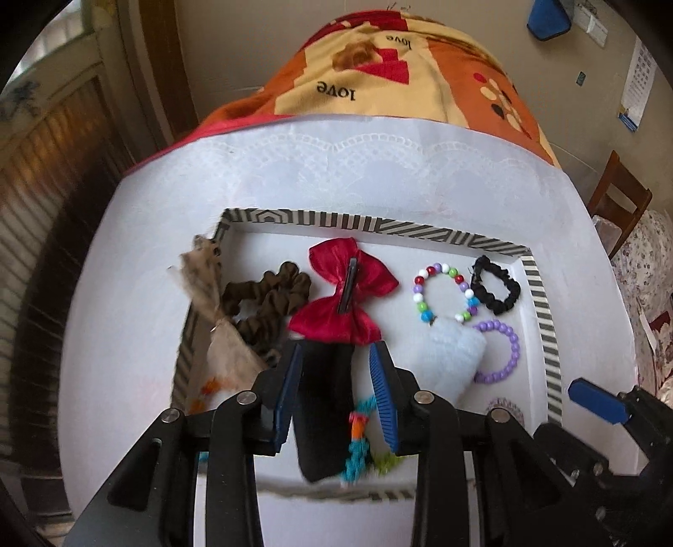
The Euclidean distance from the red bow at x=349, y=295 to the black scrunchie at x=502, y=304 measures 15.7 centimeters.
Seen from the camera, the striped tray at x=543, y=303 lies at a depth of 20.5 centimeters.
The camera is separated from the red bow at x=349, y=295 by 20.5 centimeters.
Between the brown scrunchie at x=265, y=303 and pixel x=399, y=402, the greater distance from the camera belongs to the brown scrunchie at x=265, y=303.
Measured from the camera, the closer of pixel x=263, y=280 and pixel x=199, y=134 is pixel x=263, y=280.
